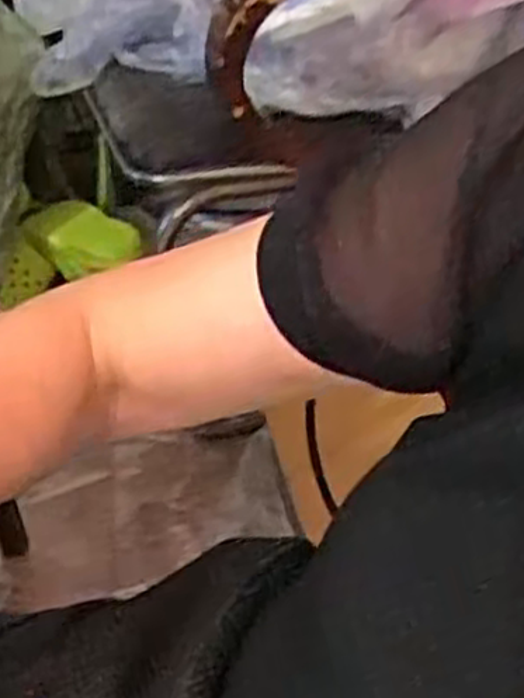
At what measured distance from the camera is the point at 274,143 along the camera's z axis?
3.888 ft

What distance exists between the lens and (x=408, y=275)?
332 millimetres

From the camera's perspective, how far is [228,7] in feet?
3.528

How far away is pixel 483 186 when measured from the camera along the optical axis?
29.5 centimetres

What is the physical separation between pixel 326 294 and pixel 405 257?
0.028 m

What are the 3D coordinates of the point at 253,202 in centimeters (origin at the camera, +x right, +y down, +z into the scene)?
(-1.5, -17.4, 125.5)

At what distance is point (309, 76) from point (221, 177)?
146 mm

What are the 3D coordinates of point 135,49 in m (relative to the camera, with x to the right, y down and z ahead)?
(-0.159, -0.359, 1.256)

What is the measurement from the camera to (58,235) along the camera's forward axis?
157.6 centimetres

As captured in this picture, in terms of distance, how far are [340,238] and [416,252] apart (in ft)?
0.081

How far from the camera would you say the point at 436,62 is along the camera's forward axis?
1.128m

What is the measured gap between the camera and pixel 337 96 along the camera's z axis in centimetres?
117.5

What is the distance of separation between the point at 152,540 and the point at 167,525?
0.027 metres

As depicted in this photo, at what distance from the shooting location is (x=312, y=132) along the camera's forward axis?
1191mm

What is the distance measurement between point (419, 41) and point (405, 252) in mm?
861

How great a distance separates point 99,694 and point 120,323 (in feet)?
0.473

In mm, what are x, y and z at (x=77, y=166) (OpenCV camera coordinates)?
(-392, -377, 2112)

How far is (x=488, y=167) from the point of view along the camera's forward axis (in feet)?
0.968
